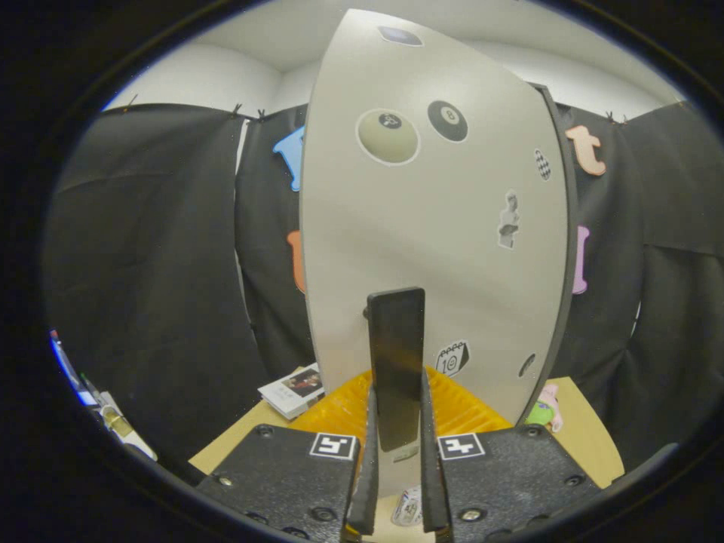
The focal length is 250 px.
Does the spot at [602, 329] lie beyond 30 centimeters of the camera? yes
Say the depth of the spot at [210, 241]. (in cm) 83.4 centimeters
Estimate how far the spot at [210, 241] lies from the spot at [286, 209] in the physical scene. (in cm) 34.5 centimeters
How far away does the spot at [209, 222] sit from the point where this was shot, in cm? 82.2 centimeters
please estimate depth for the spot at [283, 218]
(in cm) 84.5 centimeters
Report the depth value at the spot at [286, 209]. (in cm) 83.5 centimeters
